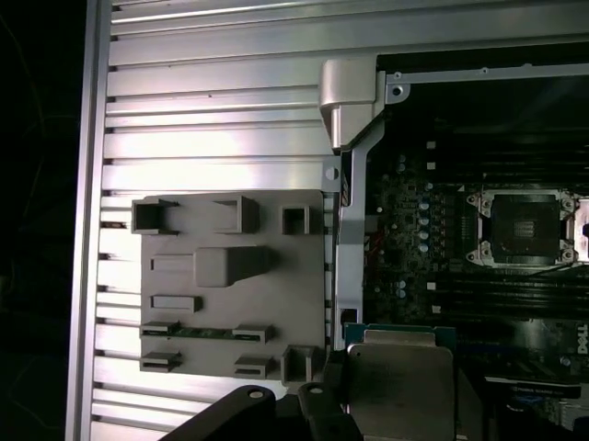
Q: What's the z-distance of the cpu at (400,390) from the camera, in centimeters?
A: Roughly 12.3 cm from the viewpoint.
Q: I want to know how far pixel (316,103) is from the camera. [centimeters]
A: Estimated at 38.1 cm.
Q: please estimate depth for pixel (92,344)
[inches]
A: Somewhere near 16.7 in.
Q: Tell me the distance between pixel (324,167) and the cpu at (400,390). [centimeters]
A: I get 14.9 cm.
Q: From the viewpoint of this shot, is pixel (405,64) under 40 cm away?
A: Yes
